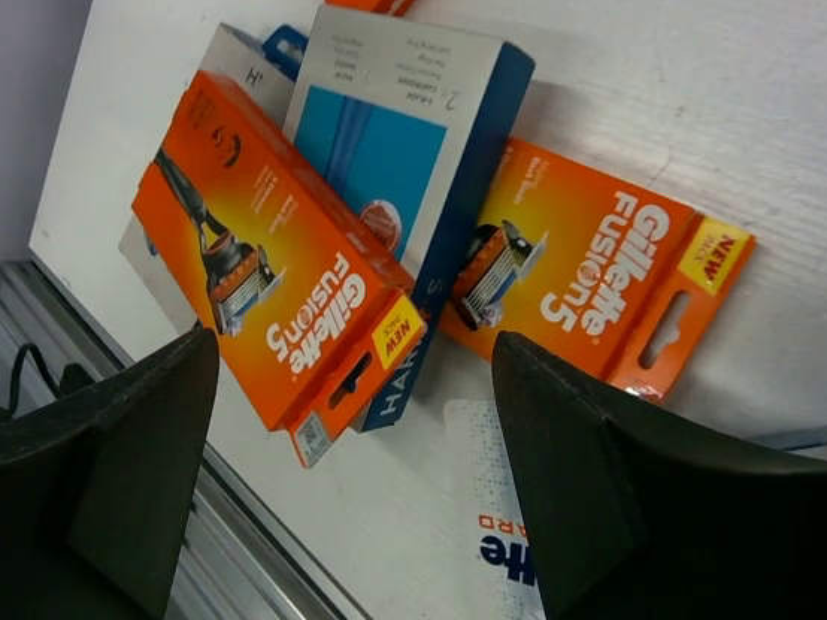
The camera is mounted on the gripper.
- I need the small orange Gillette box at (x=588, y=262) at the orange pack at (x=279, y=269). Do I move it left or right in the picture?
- Left.
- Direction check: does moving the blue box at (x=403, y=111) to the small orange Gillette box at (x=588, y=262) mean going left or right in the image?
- Right.
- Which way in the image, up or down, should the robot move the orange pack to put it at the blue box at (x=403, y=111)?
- Up.
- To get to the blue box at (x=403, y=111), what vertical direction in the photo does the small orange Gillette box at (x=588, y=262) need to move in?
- Up.
